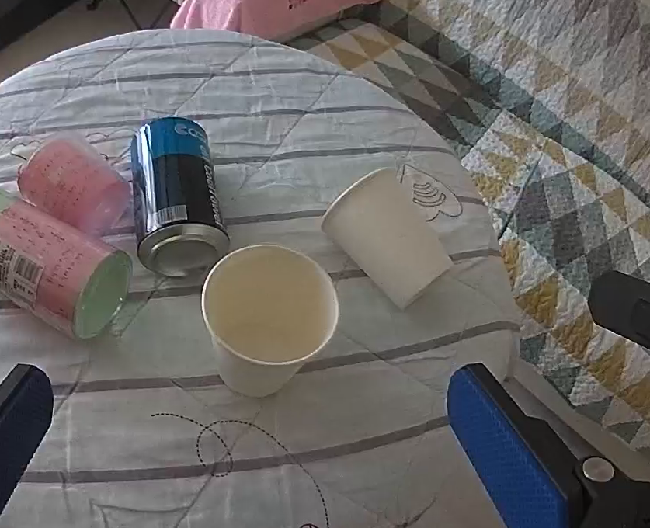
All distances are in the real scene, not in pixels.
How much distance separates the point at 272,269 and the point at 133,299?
122 millimetres

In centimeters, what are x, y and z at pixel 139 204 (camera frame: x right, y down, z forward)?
(-13.1, -4.2, 32.0)

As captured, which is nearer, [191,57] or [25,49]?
[191,57]

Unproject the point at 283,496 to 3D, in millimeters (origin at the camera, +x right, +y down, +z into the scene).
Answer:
(-22, 146, 276)

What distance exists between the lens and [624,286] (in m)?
0.14

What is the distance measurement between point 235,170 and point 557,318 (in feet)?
2.42

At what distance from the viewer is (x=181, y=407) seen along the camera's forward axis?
0.29 m

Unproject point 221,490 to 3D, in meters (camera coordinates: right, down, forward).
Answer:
(-0.059, 0.142, 0.269)

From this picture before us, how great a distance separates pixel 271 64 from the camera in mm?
499

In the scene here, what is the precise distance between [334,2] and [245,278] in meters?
1.13

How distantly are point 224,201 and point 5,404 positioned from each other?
0.32 meters

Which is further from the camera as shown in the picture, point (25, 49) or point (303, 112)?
point (25, 49)

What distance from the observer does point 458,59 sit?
122.0cm

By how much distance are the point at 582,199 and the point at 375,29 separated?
0.73 metres

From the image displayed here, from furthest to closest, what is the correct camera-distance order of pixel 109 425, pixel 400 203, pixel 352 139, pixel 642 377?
1. pixel 642 377
2. pixel 352 139
3. pixel 400 203
4. pixel 109 425

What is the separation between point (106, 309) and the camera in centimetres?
29.4

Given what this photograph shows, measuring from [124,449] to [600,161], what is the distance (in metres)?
1.29

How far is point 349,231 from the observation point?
0.35 m

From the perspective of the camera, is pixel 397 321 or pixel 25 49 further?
pixel 25 49

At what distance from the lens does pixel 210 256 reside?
0.33m

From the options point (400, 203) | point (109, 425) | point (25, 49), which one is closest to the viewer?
point (109, 425)

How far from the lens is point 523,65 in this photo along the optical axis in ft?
3.70

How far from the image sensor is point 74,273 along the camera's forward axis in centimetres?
25.8
